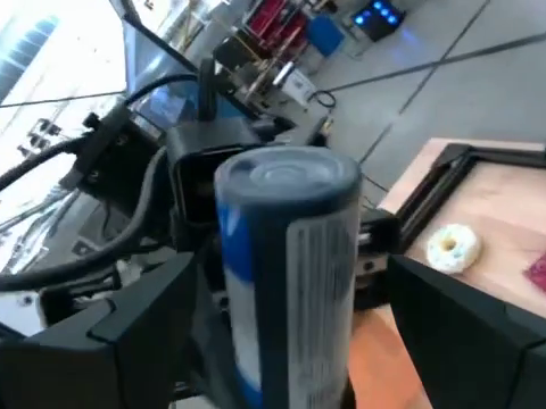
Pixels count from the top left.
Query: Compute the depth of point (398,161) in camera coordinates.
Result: Roughly 2.626 metres.
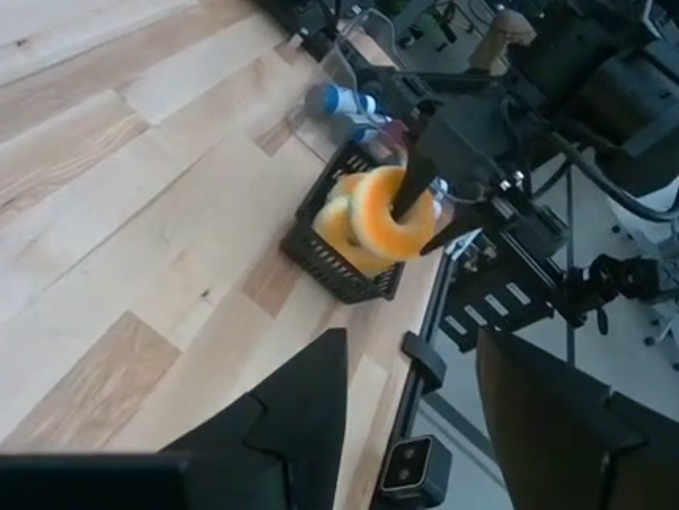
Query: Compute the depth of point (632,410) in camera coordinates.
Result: Roughly 0.065 metres.
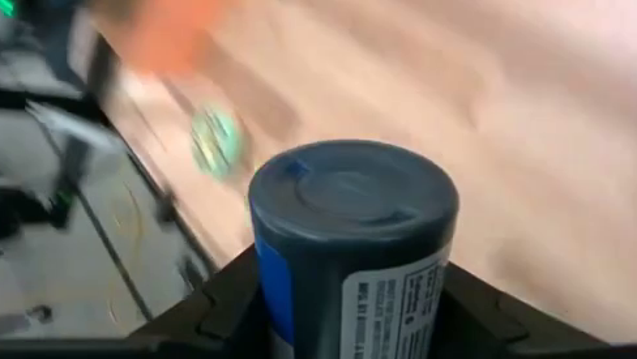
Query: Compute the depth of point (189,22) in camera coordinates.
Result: Roughly 0.529 metres.
